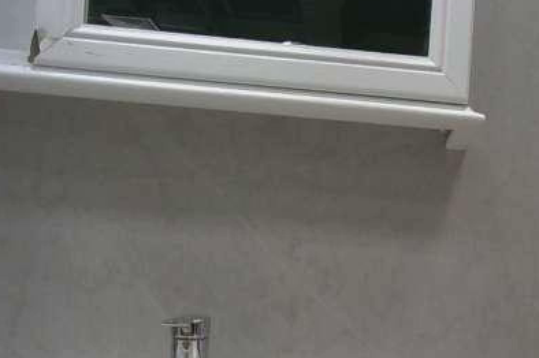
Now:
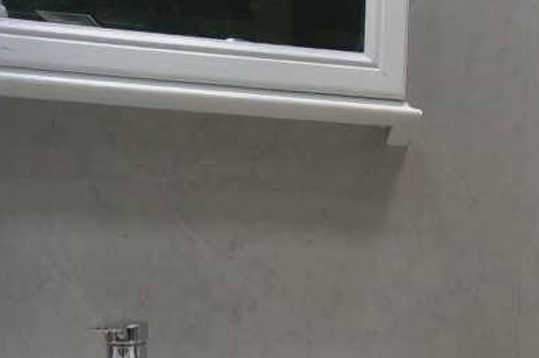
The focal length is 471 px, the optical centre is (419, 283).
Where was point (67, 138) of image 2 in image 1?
[140, 138]
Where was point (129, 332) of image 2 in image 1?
[193, 327]
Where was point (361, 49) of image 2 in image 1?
[426, 54]
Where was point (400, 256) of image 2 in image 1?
[455, 259]
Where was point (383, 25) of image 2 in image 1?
[449, 29]
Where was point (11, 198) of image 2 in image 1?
[88, 195]
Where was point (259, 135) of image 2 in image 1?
[320, 137]
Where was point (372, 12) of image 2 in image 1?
[438, 16]
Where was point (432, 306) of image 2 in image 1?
[486, 311]
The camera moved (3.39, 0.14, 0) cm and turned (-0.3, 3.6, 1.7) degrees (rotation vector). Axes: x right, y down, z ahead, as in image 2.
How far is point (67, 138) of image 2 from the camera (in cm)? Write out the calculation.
In image 1: (140, 138)
Lens distortion: too large to triangulate
Depth by eye: about 58.9 cm
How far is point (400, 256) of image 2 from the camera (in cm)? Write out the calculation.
In image 1: (455, 259)
Lens distortion: small
Without the rotation = (455, 259) rotated by (0.3, -3.6, -1.7) degrees = (425, 256)
Parallax in x = 425 - 400 = 25 px
Pixels from centre = 425 - 419 = 6 px
Depth = (focal length * move right - pixels from centre * move ahead) / parallax = (471 * 3.39 - 6 * 0) / 25 = (1596.69 - 0) / 25 = 1596.69 / 25 = 63.9 cm
